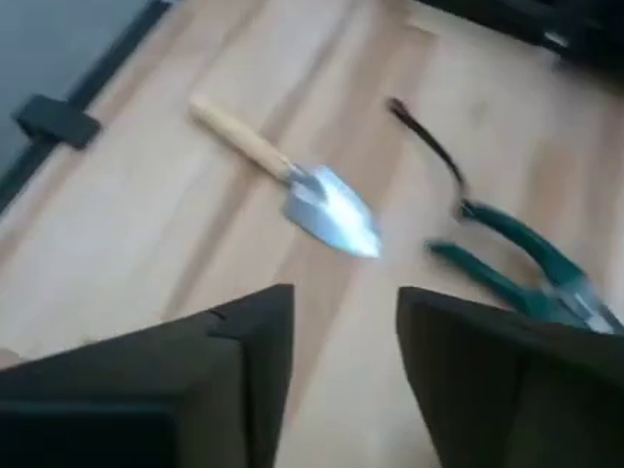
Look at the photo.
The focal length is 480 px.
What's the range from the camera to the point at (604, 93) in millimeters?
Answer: 401 millimetres
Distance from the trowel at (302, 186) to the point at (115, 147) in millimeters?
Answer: 138 millimetres
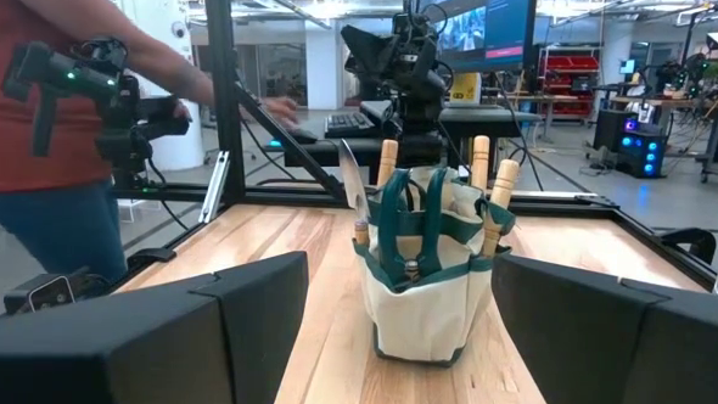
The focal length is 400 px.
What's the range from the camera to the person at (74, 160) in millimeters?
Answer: 765 millimetres
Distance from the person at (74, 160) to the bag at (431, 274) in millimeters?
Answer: 770 millimetres
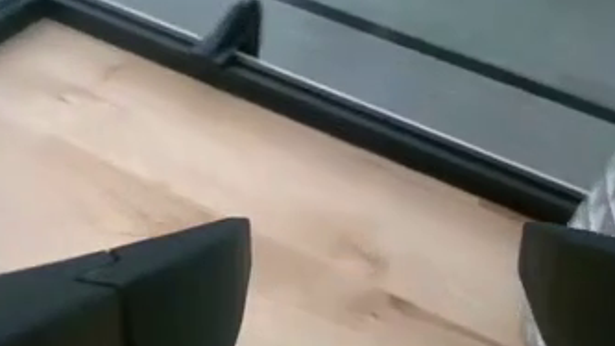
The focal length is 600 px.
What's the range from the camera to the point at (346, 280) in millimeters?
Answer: 333 millimetres
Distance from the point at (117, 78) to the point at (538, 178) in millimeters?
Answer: 292 millimetres
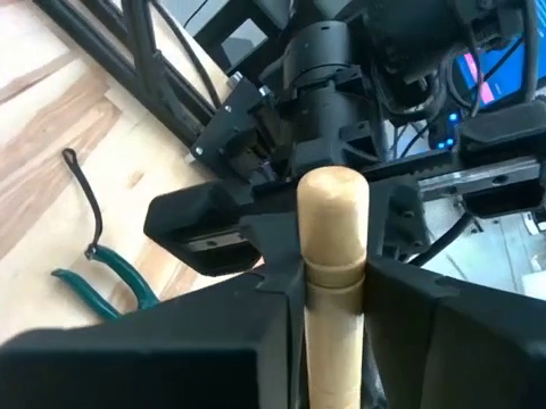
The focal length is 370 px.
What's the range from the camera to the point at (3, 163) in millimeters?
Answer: 335 millimetres
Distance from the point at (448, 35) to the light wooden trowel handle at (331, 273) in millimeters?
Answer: 155 millimetres
